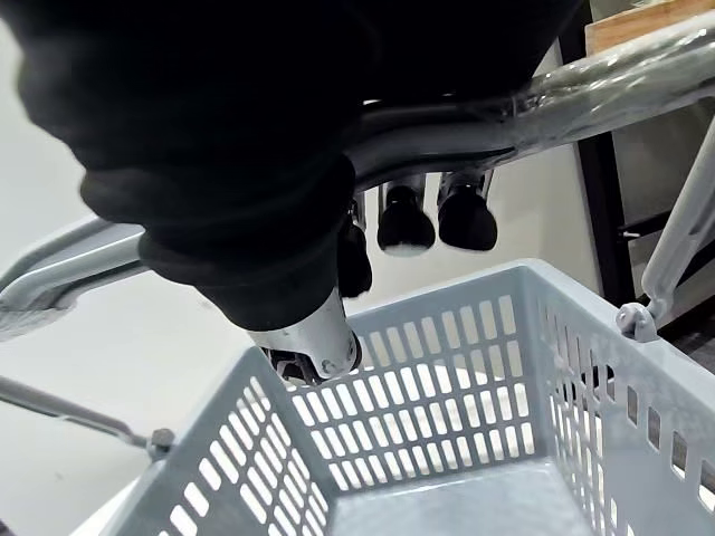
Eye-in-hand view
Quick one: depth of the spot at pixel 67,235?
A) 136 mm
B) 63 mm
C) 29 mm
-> A
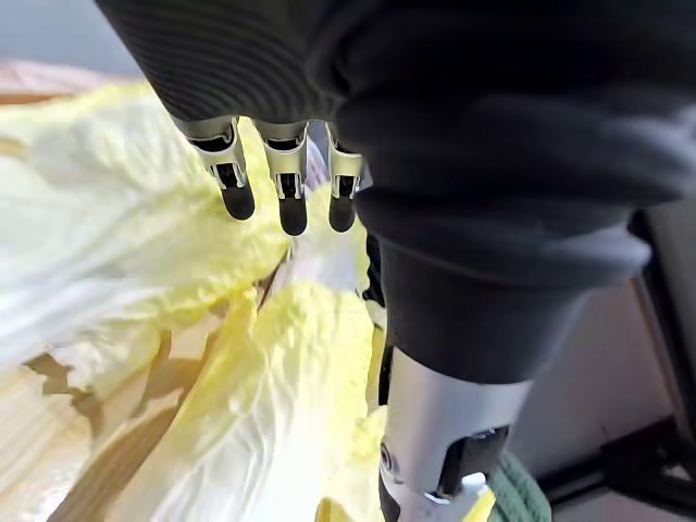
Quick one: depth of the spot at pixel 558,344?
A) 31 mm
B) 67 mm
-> B
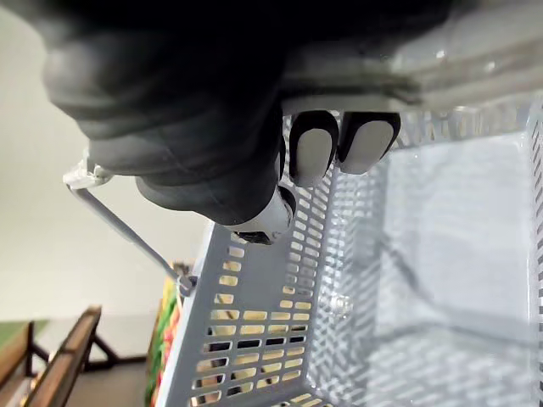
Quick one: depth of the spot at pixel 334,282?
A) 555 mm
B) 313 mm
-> B
